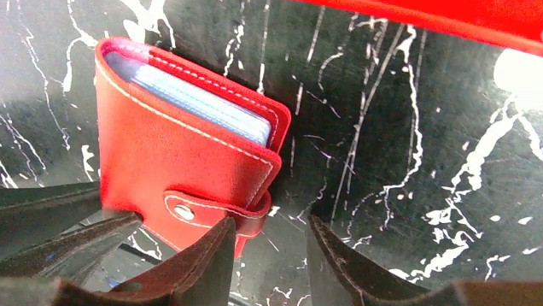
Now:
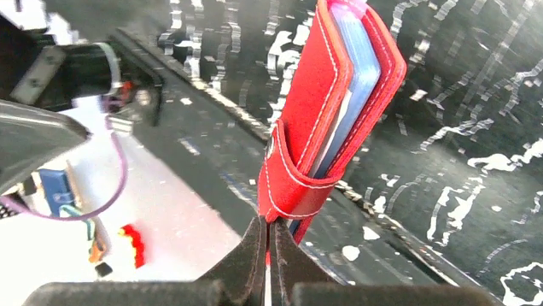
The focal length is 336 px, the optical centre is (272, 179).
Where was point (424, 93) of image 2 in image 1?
[281, 211]
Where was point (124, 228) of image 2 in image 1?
out of view
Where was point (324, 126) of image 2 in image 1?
moved
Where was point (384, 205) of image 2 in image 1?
out of view
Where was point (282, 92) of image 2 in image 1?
hidden
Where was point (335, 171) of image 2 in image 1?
moved
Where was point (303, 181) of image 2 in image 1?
moved
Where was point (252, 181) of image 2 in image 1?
hidden
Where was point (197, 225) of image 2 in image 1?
out of view
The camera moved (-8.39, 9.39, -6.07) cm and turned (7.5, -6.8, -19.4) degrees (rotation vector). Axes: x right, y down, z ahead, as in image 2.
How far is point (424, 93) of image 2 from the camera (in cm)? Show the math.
Same point in image 1: (281, 211)
Lens distortion: small
With the camera's turn undone = (281, 211) rotated by (-7.5, 6.8, 19.4) degrees = (302, 264)
Disparity in y = 264 - 93 = 171 px
Pixels from centre = 264 - 179 = 85 px
Depth = (focal length * move down - pixels from centre * move ahead) / disparity = (336 * 9.39 - 85 * (-6.07)) / 171 = (3155.04 - (-515.95)) / 171 = 3670.99 / 171 = 21.5 cm
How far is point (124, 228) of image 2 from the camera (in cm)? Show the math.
Same point in image 1: out of view, so can't triangulate
Depth ~ 57.2 cm
